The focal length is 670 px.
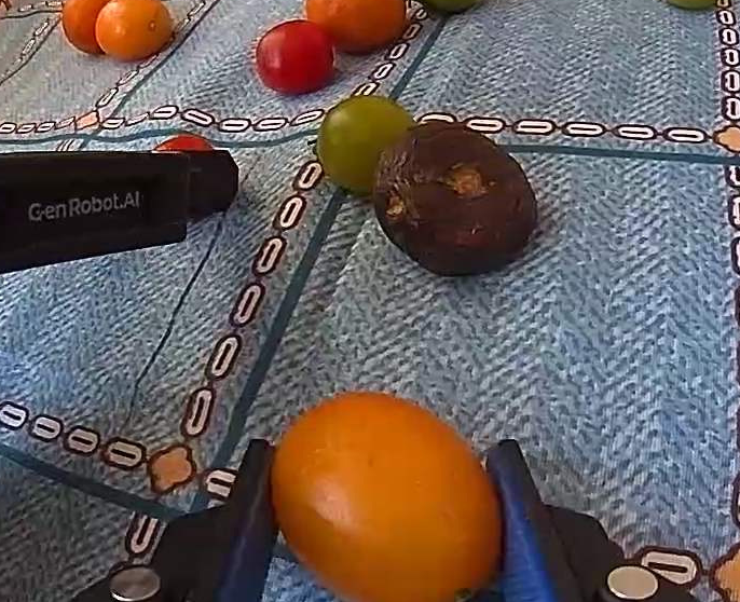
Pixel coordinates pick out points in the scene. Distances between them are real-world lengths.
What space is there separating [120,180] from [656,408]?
118 mm

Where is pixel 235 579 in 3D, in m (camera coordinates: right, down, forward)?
(-0.018, 0.038, 0.084)

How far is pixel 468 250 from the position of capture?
0.156 metres

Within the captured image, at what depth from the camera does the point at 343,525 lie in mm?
102

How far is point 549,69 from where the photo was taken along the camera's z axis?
217 mm

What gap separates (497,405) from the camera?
143 mm

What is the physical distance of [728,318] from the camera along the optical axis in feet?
0.459

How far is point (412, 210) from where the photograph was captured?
157mm

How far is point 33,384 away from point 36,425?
0.015m

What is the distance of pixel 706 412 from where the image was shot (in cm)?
12.8

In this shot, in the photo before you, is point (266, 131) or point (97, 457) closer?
point (97, 457)

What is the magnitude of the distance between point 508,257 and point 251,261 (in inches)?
2.85

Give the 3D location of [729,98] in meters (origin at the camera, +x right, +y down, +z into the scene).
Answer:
(0.118, -0.066, 0.187)

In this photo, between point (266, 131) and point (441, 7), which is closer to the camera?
point (266, 131)

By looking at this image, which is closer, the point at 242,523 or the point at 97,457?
the point at 242,523

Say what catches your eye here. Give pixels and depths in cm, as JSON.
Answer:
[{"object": "orange fruit", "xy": [386, 505], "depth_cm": 10.1}]

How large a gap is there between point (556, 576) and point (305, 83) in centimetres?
20.2

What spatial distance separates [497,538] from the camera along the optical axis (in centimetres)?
10.3
